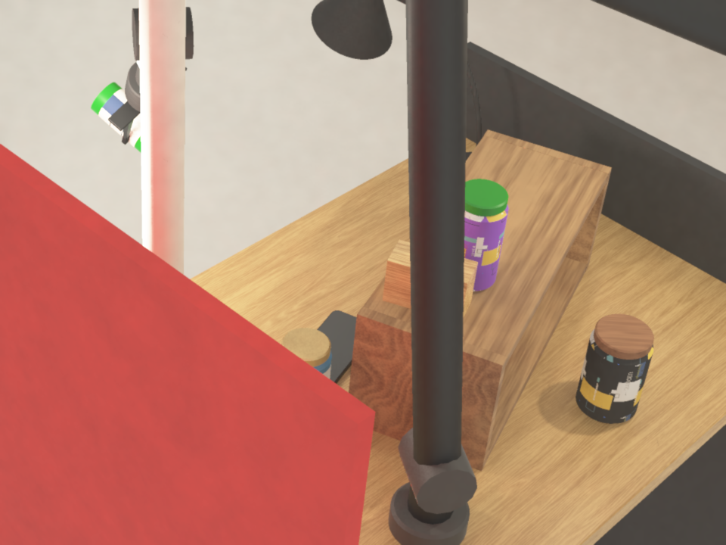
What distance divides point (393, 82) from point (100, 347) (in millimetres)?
2586

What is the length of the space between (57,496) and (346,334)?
0.54 metres

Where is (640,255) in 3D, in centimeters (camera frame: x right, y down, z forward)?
(42.8, -2.6, 219.5)

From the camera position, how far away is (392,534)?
1710 mm

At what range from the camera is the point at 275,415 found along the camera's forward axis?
1.19 m

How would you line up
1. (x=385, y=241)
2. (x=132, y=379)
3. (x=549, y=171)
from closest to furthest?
(x=132, y=379)
(x=549, y=171)
(x=385, y=241)

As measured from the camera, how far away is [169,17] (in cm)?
150.6

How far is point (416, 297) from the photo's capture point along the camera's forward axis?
1471mm

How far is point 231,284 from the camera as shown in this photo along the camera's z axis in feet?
6.75

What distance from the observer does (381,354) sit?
1.77 meters

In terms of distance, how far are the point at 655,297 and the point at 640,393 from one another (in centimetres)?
26.9

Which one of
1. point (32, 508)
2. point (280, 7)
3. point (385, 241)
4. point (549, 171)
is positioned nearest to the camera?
point (32, 508)

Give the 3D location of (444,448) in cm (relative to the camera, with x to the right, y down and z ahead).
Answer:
(9.2, 19.8, 160.8)

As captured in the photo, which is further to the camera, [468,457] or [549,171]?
[549,171]

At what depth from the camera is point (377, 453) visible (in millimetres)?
1821

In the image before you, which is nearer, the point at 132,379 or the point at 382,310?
the point at 132,379

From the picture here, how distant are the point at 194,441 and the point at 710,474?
1.29 m

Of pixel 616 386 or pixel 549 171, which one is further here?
pixel 549 171

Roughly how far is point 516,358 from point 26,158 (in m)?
1.83

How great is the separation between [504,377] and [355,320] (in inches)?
9.05

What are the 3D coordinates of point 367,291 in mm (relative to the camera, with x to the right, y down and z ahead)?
(6, 27, 2072)

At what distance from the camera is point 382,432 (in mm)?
1846

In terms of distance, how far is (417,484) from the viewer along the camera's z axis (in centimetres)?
163.1
